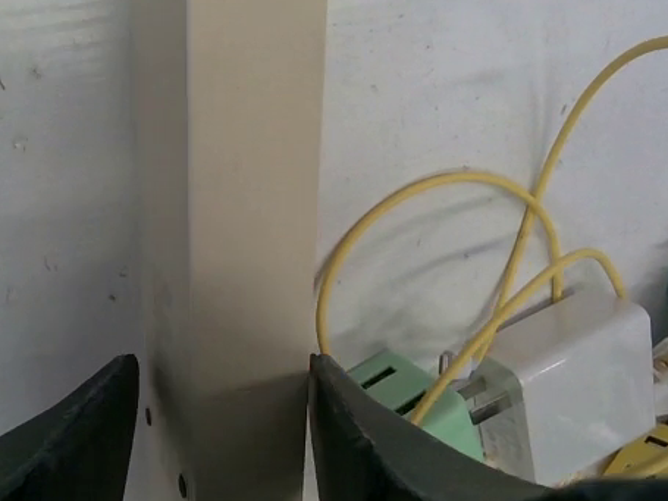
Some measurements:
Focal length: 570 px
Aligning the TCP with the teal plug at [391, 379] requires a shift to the right.
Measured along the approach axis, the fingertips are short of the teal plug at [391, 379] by 12 millimeters.
